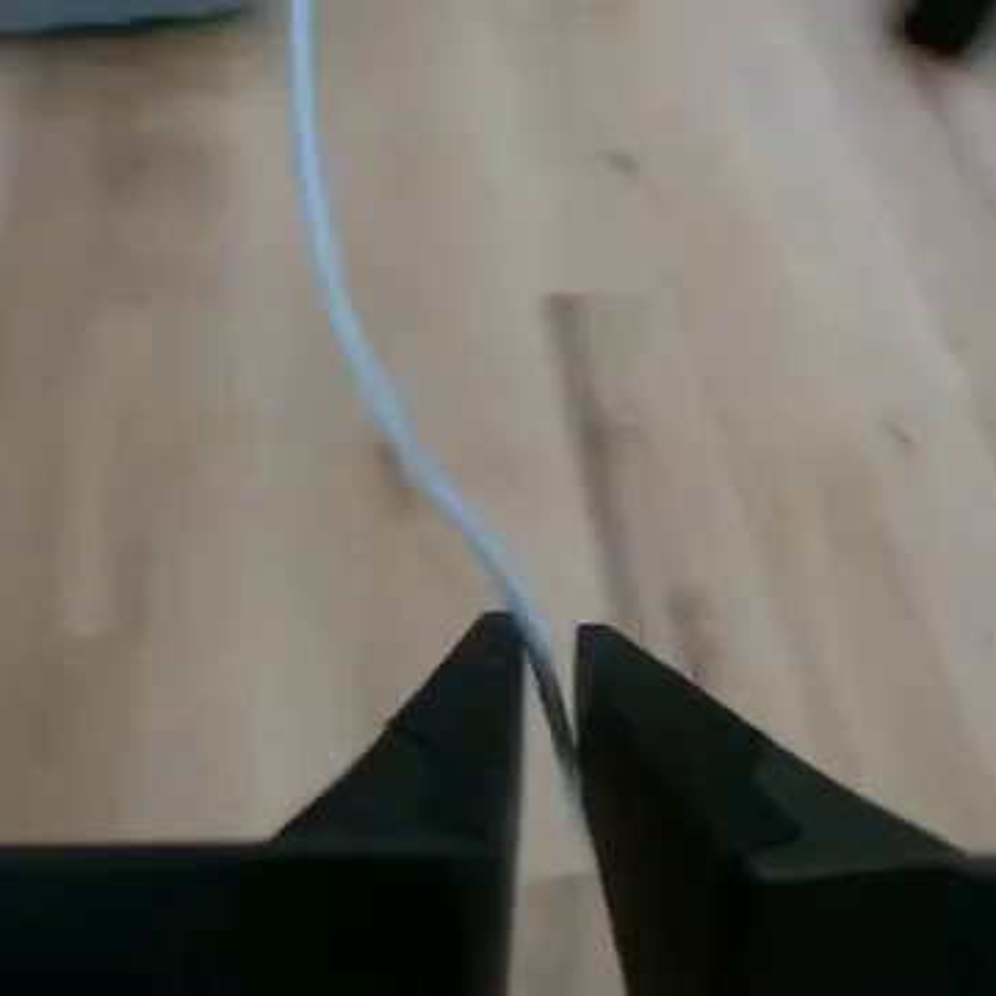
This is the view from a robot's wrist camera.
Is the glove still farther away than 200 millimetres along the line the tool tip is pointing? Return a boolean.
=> True
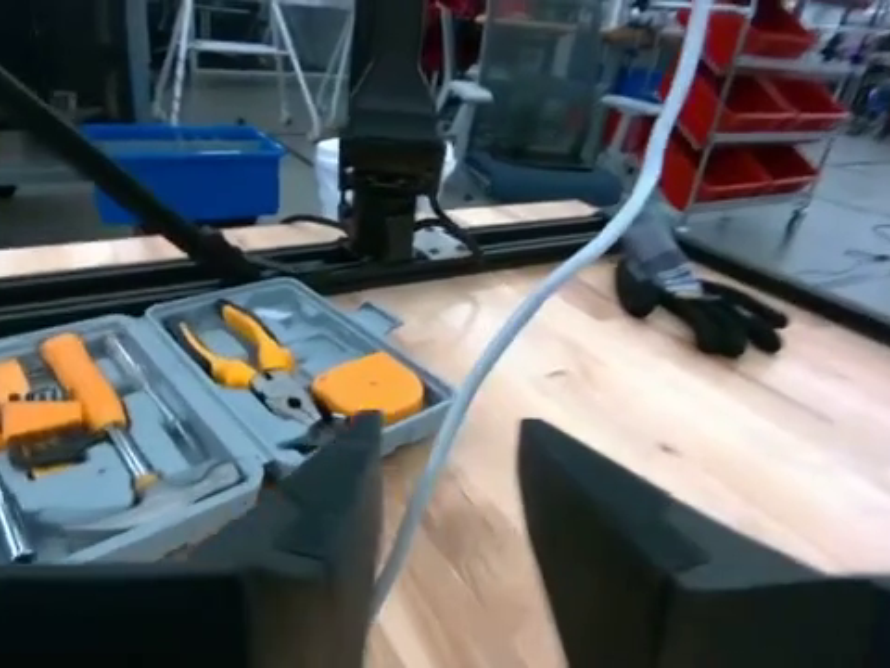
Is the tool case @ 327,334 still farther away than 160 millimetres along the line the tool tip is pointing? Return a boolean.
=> True
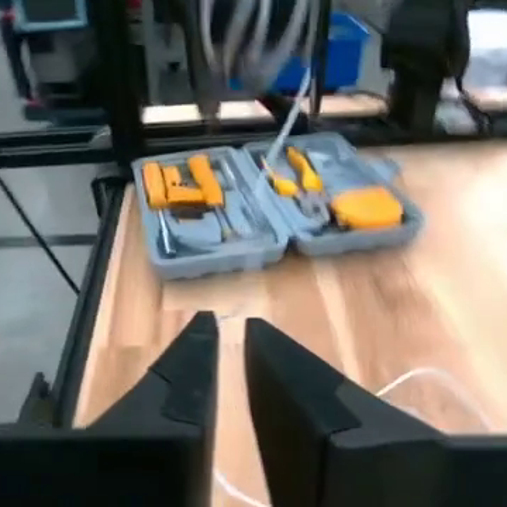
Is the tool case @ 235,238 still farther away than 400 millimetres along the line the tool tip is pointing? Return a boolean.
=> False
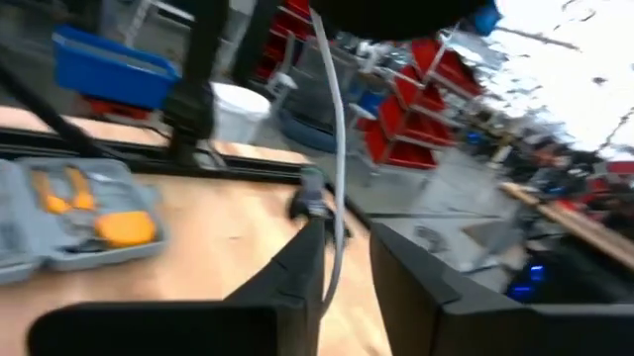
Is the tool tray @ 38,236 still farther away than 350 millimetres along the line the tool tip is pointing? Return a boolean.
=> False
